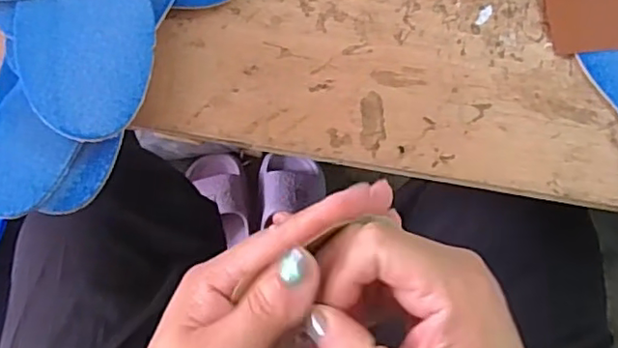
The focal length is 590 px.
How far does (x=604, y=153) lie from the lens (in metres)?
0.39

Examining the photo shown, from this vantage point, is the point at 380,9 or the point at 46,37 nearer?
the point at 46,37

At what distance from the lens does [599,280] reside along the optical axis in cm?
55.2

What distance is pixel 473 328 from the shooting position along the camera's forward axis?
23.9 cm

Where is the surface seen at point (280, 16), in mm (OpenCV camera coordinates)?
(-20, -109, 394)

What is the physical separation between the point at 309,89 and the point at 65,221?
0.27m

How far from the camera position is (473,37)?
40.2 cm

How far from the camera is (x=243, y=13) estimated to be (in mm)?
393

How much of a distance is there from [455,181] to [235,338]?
190 millimetres

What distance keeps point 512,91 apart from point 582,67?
54 millimetres

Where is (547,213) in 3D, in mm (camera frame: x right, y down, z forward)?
(209, 32, 529)

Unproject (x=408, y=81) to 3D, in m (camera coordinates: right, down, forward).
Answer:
(0.067, -0.063, 0.390)

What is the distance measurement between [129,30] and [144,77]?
0.107 ft

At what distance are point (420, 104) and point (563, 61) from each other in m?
0.11

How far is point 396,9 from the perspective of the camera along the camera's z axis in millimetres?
402

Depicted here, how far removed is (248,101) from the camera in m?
0.38

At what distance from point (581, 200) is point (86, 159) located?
306 millimetres

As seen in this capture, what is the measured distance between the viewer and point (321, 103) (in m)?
0.38

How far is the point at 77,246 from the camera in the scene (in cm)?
50.6
